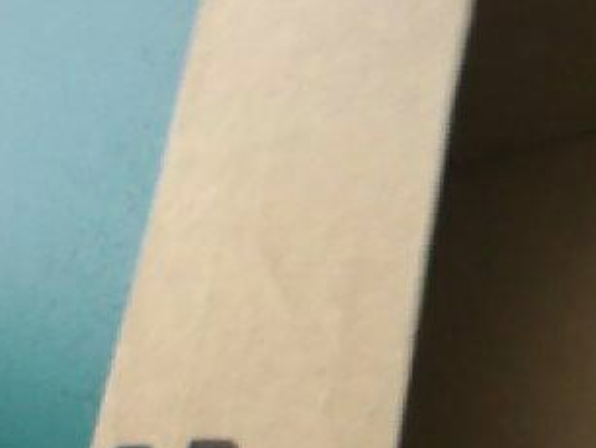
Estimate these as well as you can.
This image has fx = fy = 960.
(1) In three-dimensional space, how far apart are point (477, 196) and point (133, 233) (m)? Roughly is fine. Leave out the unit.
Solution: 0.20
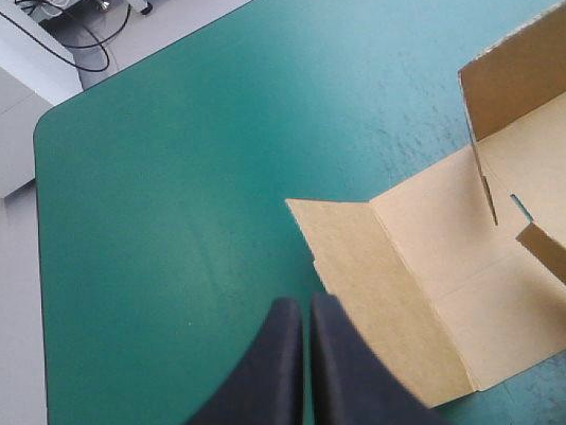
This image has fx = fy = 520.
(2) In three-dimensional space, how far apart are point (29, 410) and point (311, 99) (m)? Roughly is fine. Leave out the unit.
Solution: 1.43
